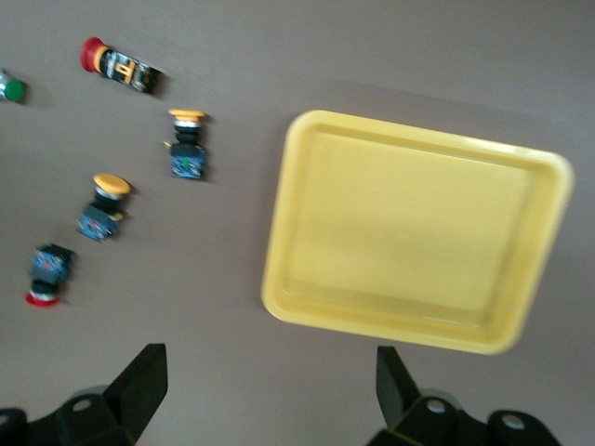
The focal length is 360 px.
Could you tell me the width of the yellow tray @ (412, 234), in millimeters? 340 mm
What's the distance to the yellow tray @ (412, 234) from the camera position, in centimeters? 46.2 cm
